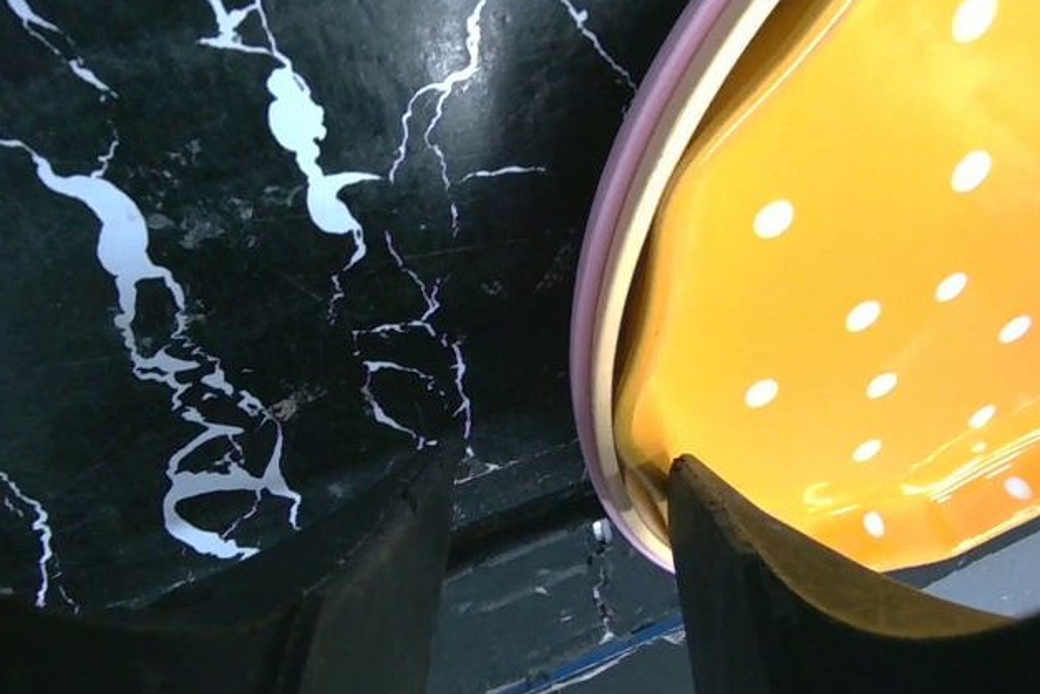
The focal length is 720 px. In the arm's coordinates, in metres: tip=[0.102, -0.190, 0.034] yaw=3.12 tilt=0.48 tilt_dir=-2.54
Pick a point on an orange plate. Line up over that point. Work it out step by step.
Orange plate: at (959, 296)
Going straight down, the gripper lands at: (517, 404)
Offset right in the picture ≈ 0.093 m
Offset up in the picture ≈ 0.025 m
Picture right, in the arm's axes = (cos(yaw), sin(yaw)) = (cos(3.12), sin(3.12)) = (-1.000, 0.022)
Picture up, in the arm's axes = (-sin(yaw), cos(yaw)) = (-0.022, -1.000)
Move = offset right × picture right + offset up × picture up = 0.093 × (-1.000, 0.022) + 0.025 × (-0.022, -1.000) = (-0.094, -0.023) m
Goal = tip + move = (0.102, -0.190) + (-0.094, -0.023) = (0.008, -0.213) m
Distance to move = √((-0.094)² + (-0.023)²) = 0.097 m
Lined up to begin with (within 0.02 m)? 0.097 ≥ 0.02, so no
